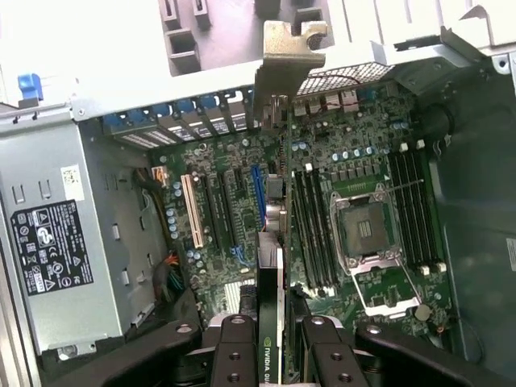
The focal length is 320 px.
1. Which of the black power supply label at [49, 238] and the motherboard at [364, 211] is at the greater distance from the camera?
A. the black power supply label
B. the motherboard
B
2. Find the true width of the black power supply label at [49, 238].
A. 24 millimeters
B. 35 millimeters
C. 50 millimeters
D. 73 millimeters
C
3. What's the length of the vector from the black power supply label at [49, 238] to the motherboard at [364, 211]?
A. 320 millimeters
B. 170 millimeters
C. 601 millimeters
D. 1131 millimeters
A
